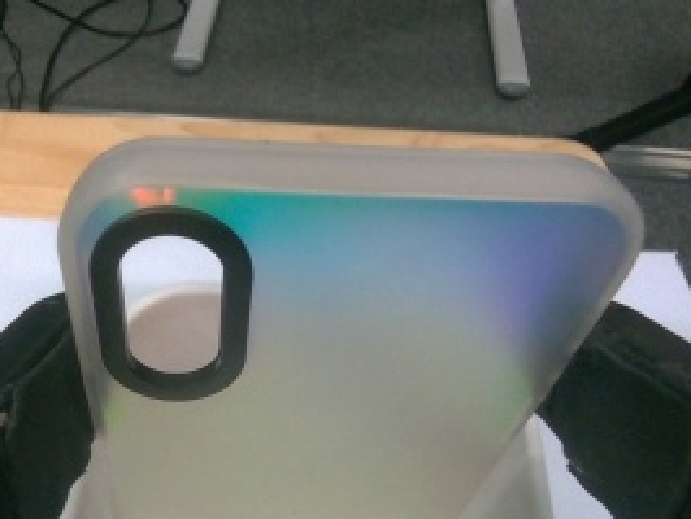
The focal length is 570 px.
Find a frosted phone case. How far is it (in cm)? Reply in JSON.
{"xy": [432, 271], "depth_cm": 6.6}
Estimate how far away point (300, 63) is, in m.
1.381
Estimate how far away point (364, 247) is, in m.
0.064
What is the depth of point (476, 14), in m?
1.488
